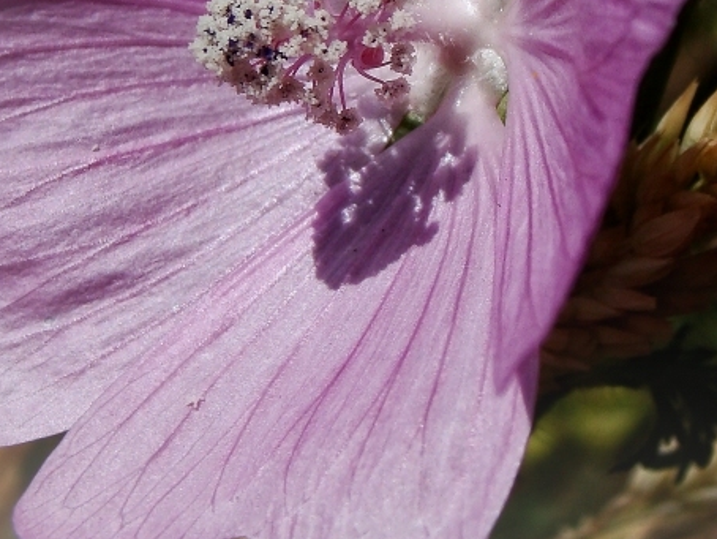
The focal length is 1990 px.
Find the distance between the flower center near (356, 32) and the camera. 4.2 inches.
